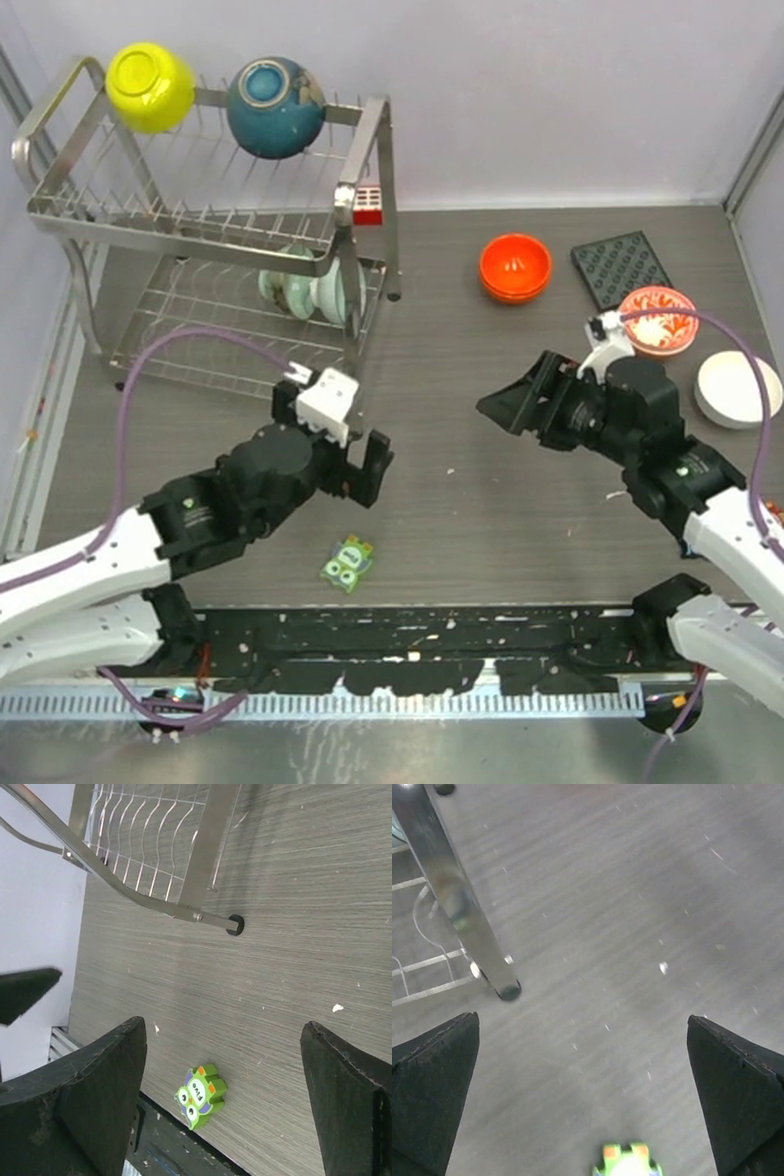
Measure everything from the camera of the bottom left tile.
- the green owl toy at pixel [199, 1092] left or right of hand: left
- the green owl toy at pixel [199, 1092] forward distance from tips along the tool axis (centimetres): 8.1
